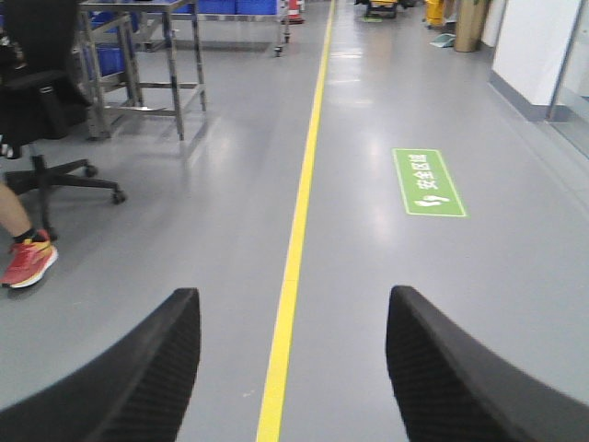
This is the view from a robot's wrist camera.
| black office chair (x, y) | <37, 102> |
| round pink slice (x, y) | No round pink slice in this image. |
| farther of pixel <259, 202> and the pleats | Not in the image. |
